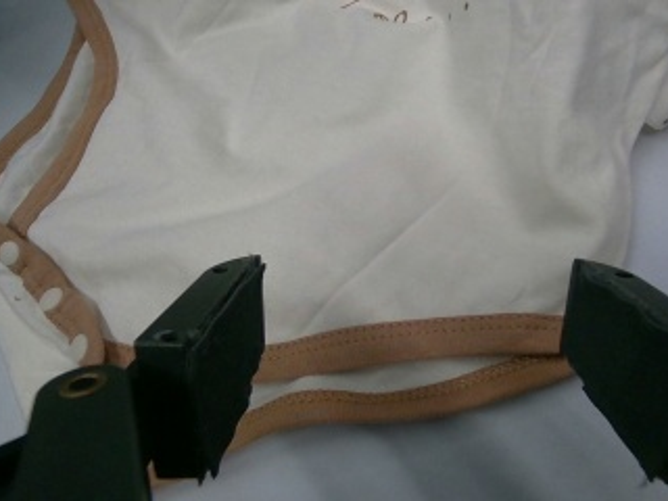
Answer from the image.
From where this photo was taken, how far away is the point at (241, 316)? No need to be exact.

83 mm.

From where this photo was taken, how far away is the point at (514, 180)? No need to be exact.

146 mm.

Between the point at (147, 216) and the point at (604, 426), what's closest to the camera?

The point at (604, 426).

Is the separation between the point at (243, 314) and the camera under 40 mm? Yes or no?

No.

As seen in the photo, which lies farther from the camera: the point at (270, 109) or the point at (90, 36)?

The point at (90, 36).

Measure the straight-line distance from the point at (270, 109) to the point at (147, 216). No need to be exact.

66 mm.

